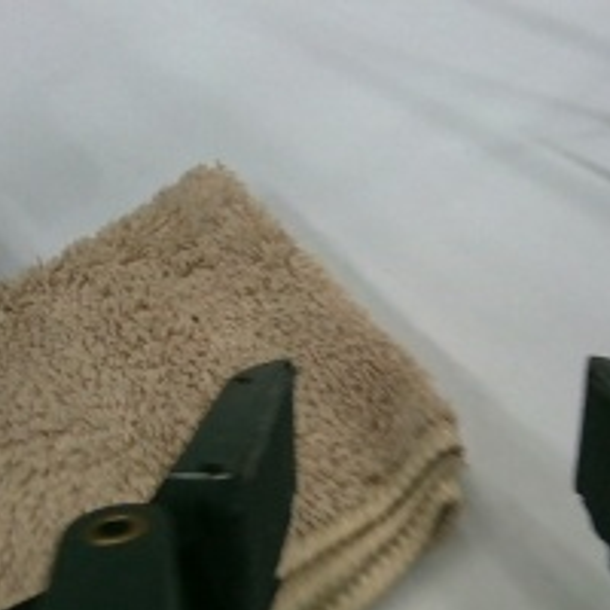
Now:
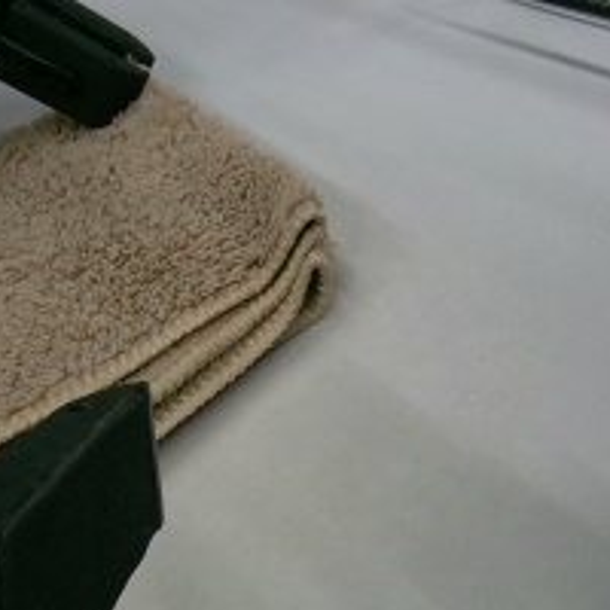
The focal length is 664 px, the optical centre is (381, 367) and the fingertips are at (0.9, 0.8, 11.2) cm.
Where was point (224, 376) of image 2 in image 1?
out of view
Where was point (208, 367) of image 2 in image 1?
out of view
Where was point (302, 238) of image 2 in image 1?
[434, 468]
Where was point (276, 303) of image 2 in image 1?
[395, 534]
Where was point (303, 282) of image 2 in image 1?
[431, 517]
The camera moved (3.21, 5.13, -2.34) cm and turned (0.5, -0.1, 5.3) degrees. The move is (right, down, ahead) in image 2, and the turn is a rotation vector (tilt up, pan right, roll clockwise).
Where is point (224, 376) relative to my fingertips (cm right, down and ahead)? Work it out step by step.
In image 1: out of view, so can't triangulate
Depth ≈ 15.6 cm
Right of the camera = (x − centre x) × depth / focal length = (224 − 381) × 15.6 / 664 = -3.7 cm
Down from the camera = (y − centre y) × depth / focal length = (376 − 367) × 15.6 / 664 = 0.2 cm
From the fingertips = (right, down, depth) − fingertips = (-3.7, 0.2, 15.6) − (0.9, 0.8, 11.2) = (-4.6, -0.6, 4.4) cm
If I closed now, would that point be between the fingertips? no
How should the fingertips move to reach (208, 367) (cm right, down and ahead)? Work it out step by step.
In image 1: out of view, so can't triangulate
Depth ≈ 15.7 cm
Right of the camera = (x − centre x) × depth / focal length = (208 − 381) × 15.7 / 664 = -4.1 cm
Down from the camera = (y − centre y) × depth / focal length = (367 − 367) × 15.7 / 664 = 0.0 cm
From the fingertips = (right, down, depth) − fingertips = (-4.1, 0.0, 15.7) − (0.9, 0.8, 11.2) = (-5.0, -0.8, 4.5) cm
If I closed now, would that point be between the fingertips? no
